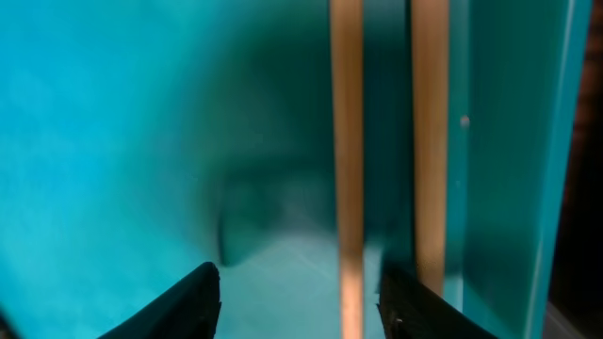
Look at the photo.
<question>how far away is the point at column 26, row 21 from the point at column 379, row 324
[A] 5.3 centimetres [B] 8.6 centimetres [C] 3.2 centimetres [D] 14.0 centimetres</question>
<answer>D</answer>
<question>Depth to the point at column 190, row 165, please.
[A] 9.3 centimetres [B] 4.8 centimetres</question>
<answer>A</answer>
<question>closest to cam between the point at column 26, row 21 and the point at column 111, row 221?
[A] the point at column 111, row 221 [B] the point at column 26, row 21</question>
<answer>B</answer>
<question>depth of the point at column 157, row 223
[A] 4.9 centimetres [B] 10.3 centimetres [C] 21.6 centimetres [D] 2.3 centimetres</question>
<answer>B</answer>
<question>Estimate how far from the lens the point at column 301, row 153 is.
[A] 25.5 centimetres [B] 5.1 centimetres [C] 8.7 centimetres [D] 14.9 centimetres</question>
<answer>C</answer>
